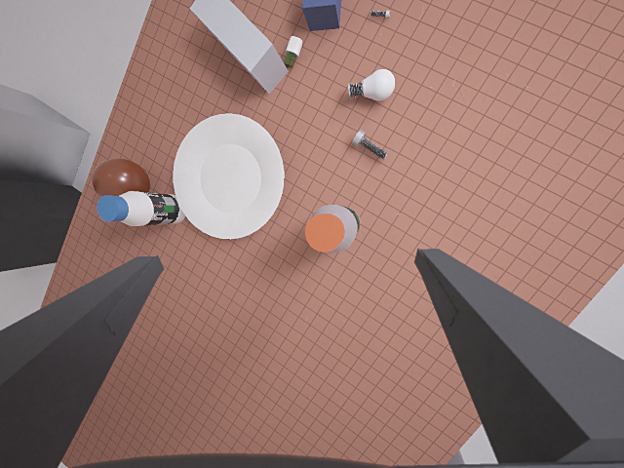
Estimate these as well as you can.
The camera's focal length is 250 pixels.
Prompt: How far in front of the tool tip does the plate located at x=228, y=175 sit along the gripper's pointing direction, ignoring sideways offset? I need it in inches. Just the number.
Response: 10.5

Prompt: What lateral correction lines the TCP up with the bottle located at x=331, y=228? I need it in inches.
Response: right by 1.0

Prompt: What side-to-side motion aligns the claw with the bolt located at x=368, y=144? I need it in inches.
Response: right by 3.1

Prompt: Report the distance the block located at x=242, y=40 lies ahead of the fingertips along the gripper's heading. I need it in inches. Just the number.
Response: 10.9

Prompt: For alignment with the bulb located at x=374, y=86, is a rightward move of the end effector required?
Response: yes

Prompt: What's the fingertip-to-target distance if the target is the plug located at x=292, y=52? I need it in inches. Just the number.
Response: 12.5

